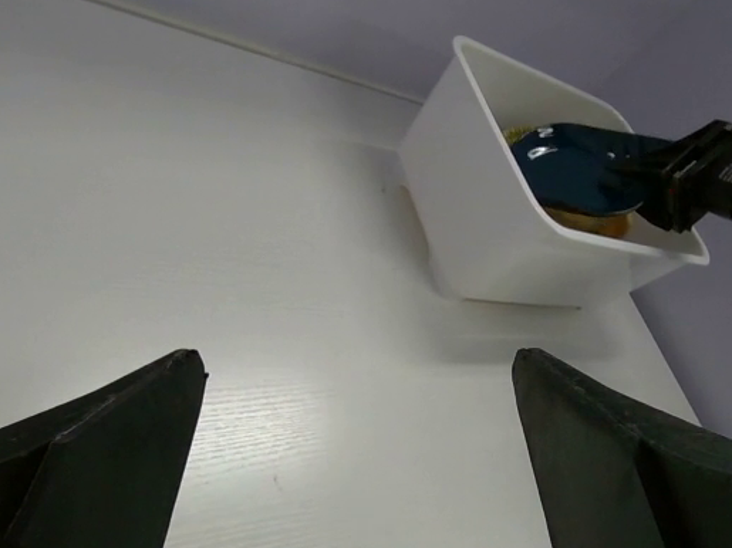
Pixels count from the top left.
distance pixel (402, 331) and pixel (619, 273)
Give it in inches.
Around 10.9 inches.
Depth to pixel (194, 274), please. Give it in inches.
It's 18.1 inches away.
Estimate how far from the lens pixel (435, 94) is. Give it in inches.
It's 24.4 inches away.
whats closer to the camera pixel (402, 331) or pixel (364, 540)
Pixel (364, 540), by the look of it.
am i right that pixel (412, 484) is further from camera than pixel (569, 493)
yes
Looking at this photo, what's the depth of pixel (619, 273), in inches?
I'd estimate 25.1 inches.
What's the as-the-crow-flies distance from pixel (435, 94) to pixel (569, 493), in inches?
Around 22.4 inches, point to point.
